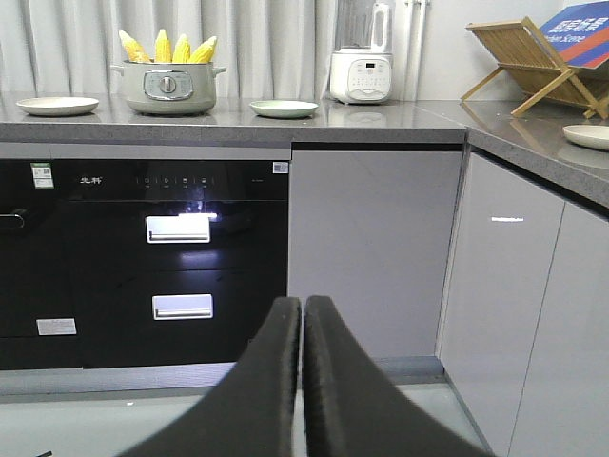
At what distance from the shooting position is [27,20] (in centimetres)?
162.4

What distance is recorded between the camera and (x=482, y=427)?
117.5 centimetres

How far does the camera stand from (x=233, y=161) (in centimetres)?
120.2

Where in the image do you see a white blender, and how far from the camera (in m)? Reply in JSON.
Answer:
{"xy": [362, 65], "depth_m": 1.547}

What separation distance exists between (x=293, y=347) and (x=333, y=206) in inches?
46.38

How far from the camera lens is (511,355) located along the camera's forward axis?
3.379ft

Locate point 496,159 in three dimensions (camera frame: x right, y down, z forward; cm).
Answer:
(45.5, -13.2, 112.4)

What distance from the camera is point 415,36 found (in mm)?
1718

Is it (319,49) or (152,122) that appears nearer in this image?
(152,122)

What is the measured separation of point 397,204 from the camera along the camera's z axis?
1.28 metres

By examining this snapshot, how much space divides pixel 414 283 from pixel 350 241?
240 millimetres

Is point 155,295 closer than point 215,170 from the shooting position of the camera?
No

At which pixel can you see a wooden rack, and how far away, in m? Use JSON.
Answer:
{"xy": [533, 62], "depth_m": 1.464}

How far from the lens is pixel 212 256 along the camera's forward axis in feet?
4.24

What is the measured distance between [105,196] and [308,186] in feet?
1.70

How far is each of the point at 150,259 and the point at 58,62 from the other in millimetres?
882

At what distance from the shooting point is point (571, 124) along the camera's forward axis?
1.27 meters

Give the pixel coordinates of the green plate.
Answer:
[284,109]

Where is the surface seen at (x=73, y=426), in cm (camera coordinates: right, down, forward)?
(-63.5, 58.2, 131.3)

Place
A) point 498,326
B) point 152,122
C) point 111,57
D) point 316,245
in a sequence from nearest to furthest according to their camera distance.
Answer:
point 498,326
point 152,122
point 316,245
point 111,57

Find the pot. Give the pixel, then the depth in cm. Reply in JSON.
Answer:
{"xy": [164, 90], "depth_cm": 119.6}
